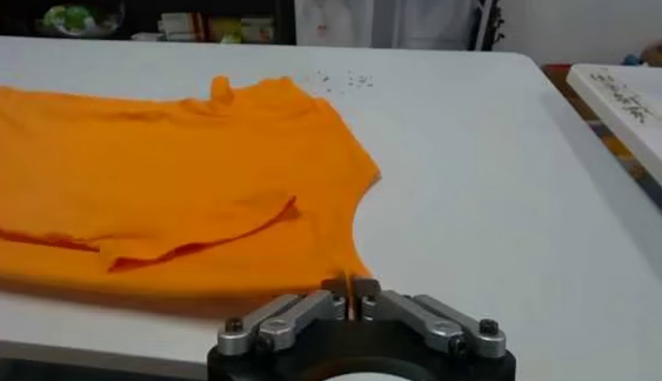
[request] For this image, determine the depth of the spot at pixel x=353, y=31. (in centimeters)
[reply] 151.3 centimeters
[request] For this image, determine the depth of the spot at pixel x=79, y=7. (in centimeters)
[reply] 169.6 centimeters
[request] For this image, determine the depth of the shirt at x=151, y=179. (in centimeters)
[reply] 37.8 centimeters
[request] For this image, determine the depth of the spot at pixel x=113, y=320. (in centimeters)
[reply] 26.0 centimeters
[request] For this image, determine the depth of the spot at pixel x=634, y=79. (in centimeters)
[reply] 47.1 centimeters
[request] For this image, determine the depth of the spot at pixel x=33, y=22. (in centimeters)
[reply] 178.7 centimeters
